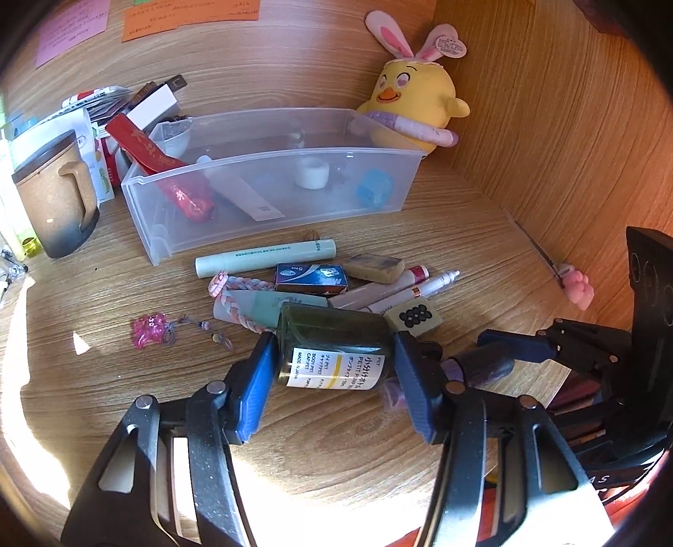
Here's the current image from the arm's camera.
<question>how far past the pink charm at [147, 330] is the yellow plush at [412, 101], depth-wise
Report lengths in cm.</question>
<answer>16.4 cm</answer>
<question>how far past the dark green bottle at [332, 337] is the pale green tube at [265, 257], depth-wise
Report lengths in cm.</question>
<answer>7.3 cm</answer>
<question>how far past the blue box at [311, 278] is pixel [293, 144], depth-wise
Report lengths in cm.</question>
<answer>13.7 cm</answer>
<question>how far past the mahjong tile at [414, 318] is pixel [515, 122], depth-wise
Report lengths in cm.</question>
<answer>10.1 cm</answer>
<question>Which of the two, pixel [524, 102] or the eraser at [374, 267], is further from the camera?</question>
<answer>pixel [524, 102]</answer>
